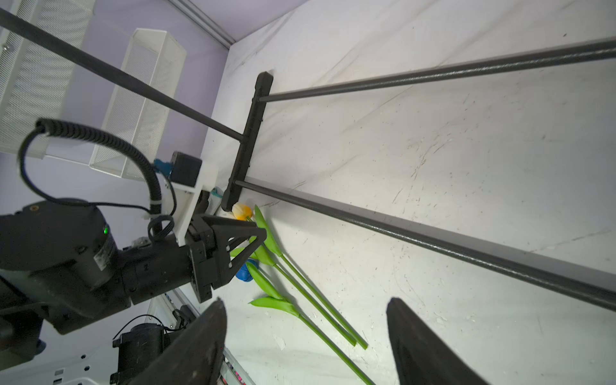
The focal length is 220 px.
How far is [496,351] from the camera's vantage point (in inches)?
7.59

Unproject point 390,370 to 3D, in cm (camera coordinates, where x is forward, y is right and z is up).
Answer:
(24.0, 9.6, -18.9)

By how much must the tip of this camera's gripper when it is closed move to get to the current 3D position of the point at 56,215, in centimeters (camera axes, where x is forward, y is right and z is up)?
(6.1, -18.0, 3.2)

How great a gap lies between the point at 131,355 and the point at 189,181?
0.339 metres

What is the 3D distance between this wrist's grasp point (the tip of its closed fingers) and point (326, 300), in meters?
0.235

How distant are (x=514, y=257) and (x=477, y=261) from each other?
0.028m

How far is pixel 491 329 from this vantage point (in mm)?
198

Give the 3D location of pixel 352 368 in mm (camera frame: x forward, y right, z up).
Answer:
(263, 59, -205)

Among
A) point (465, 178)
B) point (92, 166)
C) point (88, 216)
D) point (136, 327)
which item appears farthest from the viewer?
point (92, 166)

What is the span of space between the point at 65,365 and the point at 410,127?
2.013ft

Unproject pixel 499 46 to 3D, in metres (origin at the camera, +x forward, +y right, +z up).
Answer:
(0.239, 0.216, 0.147)

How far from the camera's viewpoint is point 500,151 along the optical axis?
0.720ft

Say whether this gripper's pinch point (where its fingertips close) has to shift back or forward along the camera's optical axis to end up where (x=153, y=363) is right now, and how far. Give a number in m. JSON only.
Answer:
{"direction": "back", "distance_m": 0.031}

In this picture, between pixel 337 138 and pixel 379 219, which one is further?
pixel 337 138

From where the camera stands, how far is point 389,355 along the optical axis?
0.244 m

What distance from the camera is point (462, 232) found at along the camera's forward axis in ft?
0.740

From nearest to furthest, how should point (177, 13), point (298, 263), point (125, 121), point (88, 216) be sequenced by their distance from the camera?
point (88, 216), point (298, 263), point (125, 121), point (177, 13)

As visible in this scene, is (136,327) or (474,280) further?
(136,327)

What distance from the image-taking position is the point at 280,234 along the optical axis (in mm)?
391

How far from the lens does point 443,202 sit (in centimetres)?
24.2

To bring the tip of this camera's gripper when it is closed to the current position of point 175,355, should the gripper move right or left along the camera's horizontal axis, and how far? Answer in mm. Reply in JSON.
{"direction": "left", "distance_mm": 40}

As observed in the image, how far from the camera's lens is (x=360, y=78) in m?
0.349

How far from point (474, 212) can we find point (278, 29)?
1.848 feet

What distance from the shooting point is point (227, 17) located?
2.098 ft

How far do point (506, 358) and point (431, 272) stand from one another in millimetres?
80

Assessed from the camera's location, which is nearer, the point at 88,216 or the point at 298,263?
the point at 88,216

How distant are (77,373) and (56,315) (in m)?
0.270
